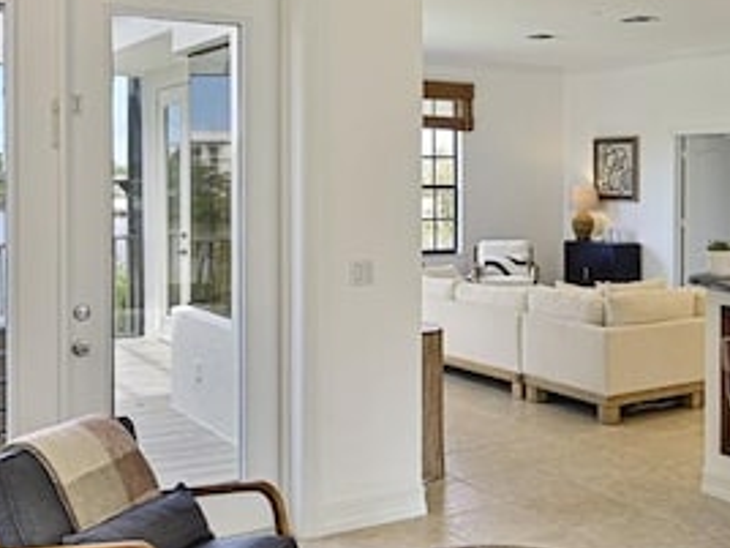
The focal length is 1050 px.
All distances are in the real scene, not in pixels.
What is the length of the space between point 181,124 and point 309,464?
1.54 meters

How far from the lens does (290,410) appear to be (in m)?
4.63

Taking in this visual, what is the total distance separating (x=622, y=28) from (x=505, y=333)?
9.71 feet

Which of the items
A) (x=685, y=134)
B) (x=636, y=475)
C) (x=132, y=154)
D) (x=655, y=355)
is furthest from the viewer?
(x=685, y=134)

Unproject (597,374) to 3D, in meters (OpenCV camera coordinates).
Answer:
(1.50, 0.65, 6.63)

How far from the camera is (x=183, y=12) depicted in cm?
442

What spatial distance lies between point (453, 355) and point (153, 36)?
4444mm

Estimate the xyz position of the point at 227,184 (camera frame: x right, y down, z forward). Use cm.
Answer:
(-57, -38, 461)

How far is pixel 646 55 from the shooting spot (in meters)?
10.3

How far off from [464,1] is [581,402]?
301 centimetres

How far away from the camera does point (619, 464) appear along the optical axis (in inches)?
221

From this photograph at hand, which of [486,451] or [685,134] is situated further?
[685,134]

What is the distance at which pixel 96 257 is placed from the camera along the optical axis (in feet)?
14.1

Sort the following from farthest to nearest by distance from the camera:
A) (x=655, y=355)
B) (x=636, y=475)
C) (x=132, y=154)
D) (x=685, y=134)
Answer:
(x=685, y=134) > (x=655, y=355) > (x=636, y=475) > (x=132, y=154)

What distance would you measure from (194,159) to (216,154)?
0.31 feet

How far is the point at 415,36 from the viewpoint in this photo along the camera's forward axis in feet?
15.6

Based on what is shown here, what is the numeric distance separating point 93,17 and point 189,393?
1.56 metres

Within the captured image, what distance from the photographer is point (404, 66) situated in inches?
186

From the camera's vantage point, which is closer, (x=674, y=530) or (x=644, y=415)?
(x=674, y=530)

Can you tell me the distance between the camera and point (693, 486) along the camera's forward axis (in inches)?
203

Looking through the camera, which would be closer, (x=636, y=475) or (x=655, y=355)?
(x=636, y=475)

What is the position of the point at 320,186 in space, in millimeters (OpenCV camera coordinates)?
(-180, -372, 4546)

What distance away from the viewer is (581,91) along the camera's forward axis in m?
11.7
